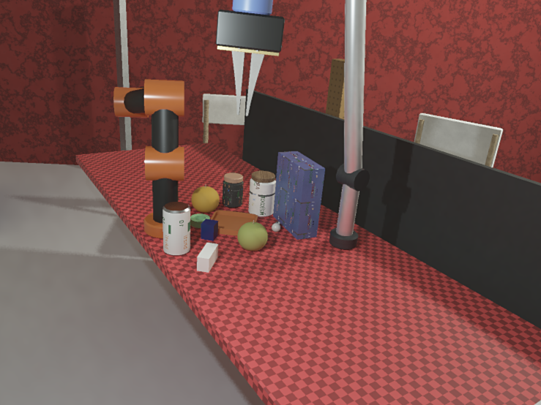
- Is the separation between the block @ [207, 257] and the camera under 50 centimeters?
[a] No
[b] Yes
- [a] No
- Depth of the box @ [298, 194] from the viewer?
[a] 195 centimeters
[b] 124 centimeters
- [b] 124 centimeters
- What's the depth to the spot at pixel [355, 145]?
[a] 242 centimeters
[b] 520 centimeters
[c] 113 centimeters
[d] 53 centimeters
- [c] 113 centimeters
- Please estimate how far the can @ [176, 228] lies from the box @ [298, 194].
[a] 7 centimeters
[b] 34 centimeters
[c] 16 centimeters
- [b] 34 centimeters
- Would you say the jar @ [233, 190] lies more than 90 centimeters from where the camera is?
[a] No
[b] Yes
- [b] Yes
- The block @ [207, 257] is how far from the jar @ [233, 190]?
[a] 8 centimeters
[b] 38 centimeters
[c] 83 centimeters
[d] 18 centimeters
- [b] 38 centimeters
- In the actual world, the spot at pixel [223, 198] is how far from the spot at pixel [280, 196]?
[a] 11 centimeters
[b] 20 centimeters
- [b] 20 centimeters
